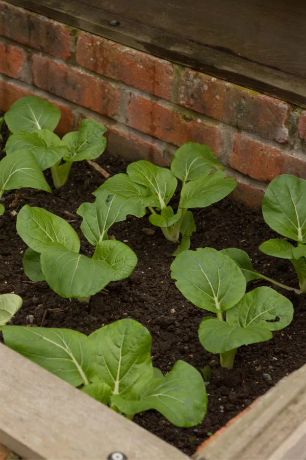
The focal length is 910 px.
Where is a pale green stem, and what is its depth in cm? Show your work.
Position in the image: (281, 284)
Edges: (260, 275), (301, 293)
Size in the image = √((301 - 260)² + (293 - 275)²) = 45 px
Physical size ≈ 6.8 cm
Distance = focal length × physical size / size in the image = 910 × 6.8 / 45 = 137.5 cm
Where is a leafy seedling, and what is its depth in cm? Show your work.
Position in the image: (166, 186)
Edges: (95, 195), (234, 180)
Size in the image = √((234 - 95)² + (195 - 180)²) = 140 px
Physical size ≈ 22.8 cm
Distance = focal length × physical size / size in the image = 910 × 22.8 / 140 = 148.2 cm
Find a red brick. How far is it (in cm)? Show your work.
Position in the image: (234, 105)
Edges: (179, 83), (287, 130)
Size in the image = √((287 - 179)² + (130 - 83)²) = 118 px
Physical size ≈ 19.2 cm
Distance = focal length × physical size / size in the image = 910 × 19.2 / 118 = 148.1 cm
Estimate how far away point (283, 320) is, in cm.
122.3
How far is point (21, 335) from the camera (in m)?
1.16
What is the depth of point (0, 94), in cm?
181.4
